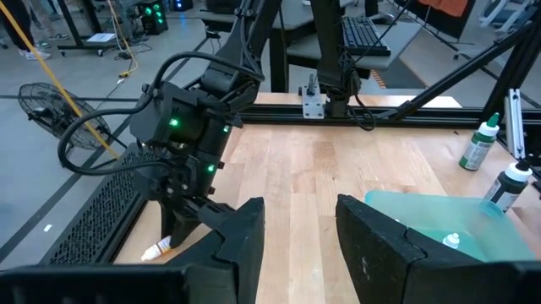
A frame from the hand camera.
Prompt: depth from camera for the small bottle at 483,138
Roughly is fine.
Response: 50 cm

